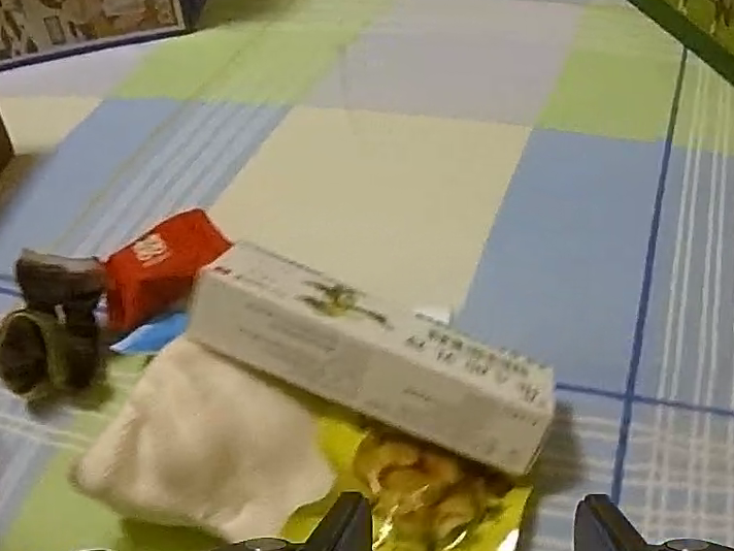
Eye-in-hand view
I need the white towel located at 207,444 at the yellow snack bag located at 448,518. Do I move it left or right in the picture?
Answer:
right
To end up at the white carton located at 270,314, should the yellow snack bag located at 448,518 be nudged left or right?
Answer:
left
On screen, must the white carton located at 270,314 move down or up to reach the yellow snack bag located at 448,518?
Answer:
down
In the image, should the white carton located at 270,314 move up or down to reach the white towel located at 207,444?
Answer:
down
